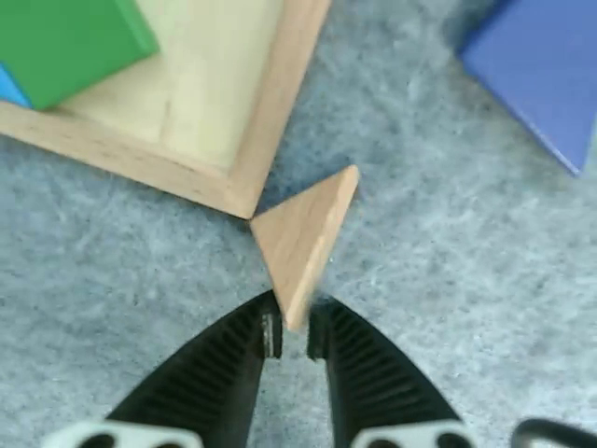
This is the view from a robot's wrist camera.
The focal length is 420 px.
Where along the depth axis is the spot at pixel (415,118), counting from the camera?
11.2 centimeters
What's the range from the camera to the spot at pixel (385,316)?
14.3 centimeters
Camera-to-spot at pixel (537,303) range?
14.0 centimeters
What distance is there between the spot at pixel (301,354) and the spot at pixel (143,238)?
6.8 centimeters
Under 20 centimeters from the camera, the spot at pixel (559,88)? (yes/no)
yes
